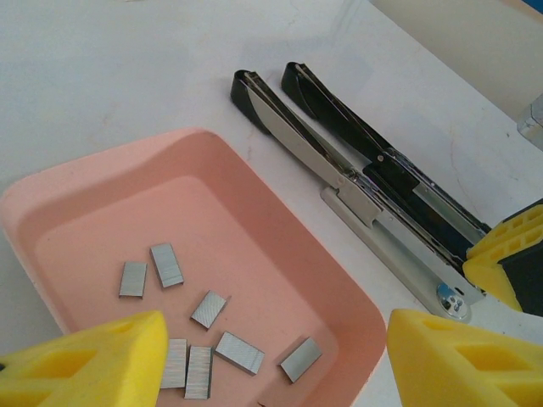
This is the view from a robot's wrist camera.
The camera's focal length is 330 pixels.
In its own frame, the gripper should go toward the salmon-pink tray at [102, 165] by 99 mm left and 9 mm up.
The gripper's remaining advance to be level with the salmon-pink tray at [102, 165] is 109 mm.
